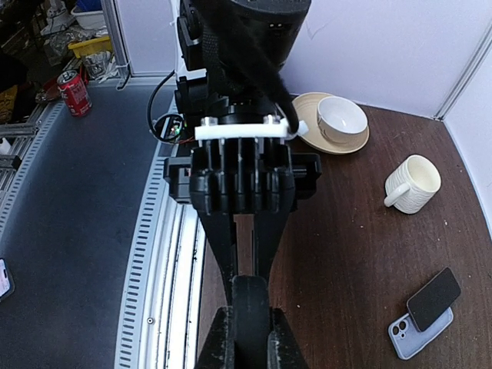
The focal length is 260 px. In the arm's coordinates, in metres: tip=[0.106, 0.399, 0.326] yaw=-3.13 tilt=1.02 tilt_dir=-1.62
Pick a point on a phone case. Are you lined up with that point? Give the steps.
Phone case: pixel (410, 338)
Spot straight below the gripper: (236, 336)
Gap right in the image ≈ 0.306 m
Gap up in the image ≈ -0.043 m
Image right, in the arm's axes = (cos(yaw), sin(yaw)) = (cos(-3.13), sin(-3.13)) = (-1.000, -0.012)
Image up, in the arm's axes = (-sin(yaw), cos(yaw)) = (0.012, -1.000)
Move = gap right × image right + gap up × image up = 0.306 × (-1.000, -0.012) + (-0.043) × (0.012, -1.000) = (-0.307, 0.039) m
New position = tip + move = (0.106, 0.399) + (-0.307, 0.039) = (-0.201, 0.438) m
Length of the move = √((-0.307)² + 0.039²) = 0.309 m
Lined up (within 0.02 m)? 0.309 ≥ 0.02, so no
